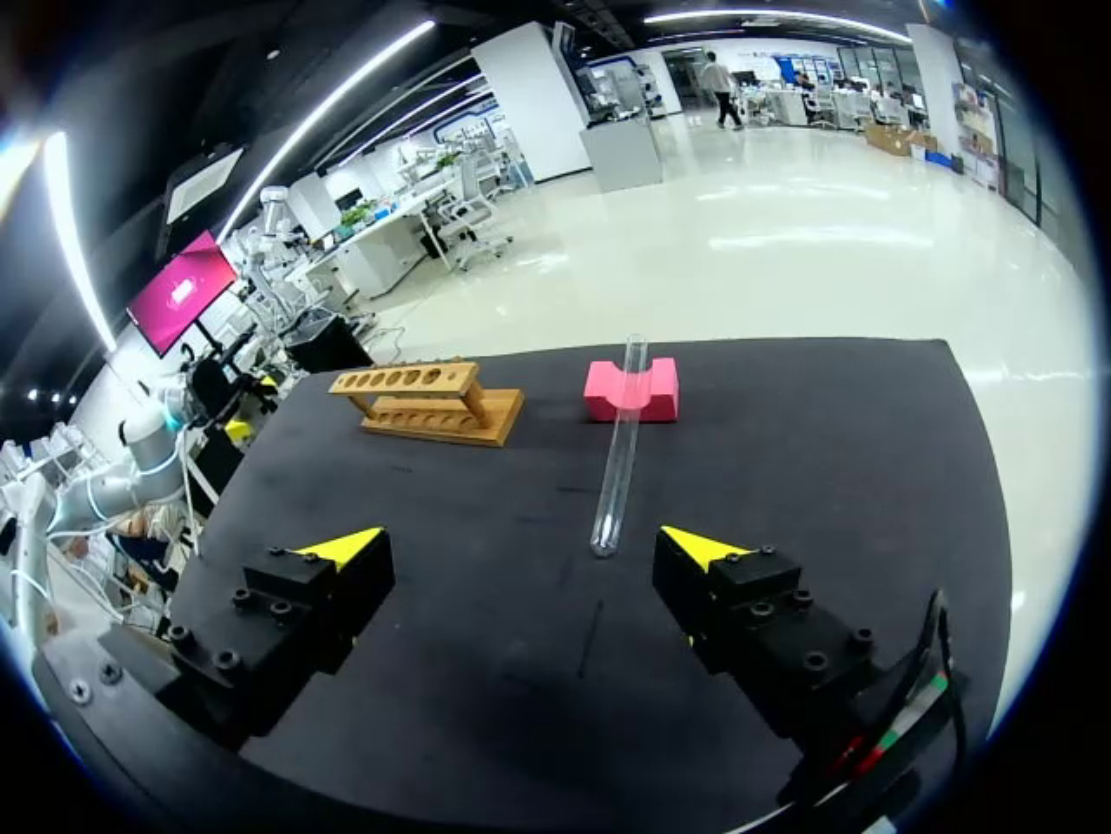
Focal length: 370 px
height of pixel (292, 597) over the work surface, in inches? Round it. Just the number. 8
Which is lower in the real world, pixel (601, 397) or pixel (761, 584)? pixel (601, 397)
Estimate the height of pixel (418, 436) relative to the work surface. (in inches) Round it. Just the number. 0
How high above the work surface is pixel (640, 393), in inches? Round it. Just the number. 1
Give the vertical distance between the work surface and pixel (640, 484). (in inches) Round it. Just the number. 0
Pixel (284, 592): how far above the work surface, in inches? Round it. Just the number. 8
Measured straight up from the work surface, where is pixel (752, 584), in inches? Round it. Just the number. 7
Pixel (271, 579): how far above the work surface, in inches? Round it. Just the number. 8
